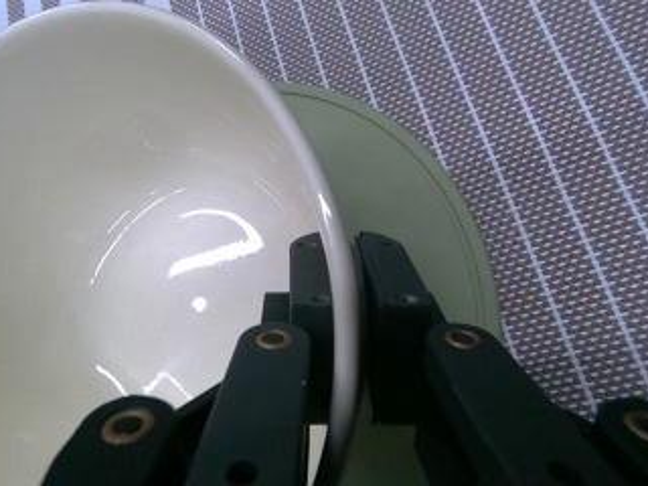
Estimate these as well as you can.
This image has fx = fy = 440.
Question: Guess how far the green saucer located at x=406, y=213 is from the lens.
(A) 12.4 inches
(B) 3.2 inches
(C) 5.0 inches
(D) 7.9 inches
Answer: C

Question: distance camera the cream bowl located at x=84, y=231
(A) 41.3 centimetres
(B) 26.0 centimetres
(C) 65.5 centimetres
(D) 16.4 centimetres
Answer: D

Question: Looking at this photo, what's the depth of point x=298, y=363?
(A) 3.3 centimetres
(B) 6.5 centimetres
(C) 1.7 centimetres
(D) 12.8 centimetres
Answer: B

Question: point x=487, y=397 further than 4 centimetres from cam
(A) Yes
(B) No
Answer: A

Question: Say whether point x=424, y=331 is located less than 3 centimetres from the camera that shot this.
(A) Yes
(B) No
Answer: B

